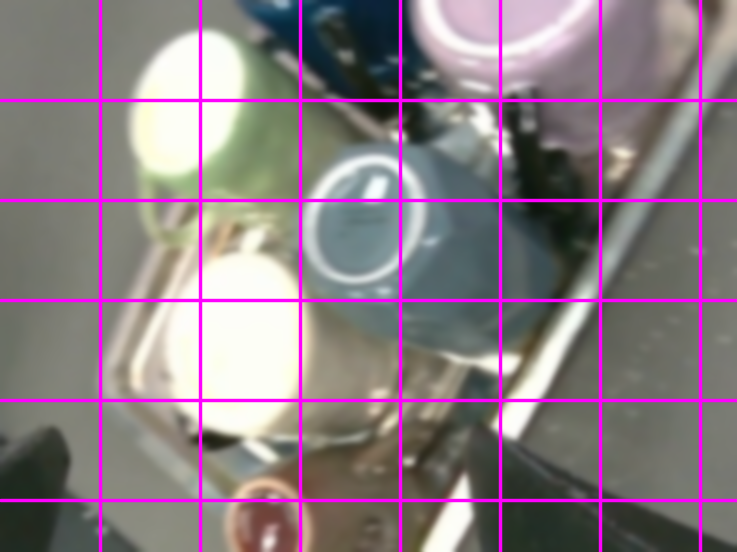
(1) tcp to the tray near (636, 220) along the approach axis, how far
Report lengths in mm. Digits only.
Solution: 147
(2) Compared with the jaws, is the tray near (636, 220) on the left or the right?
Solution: right
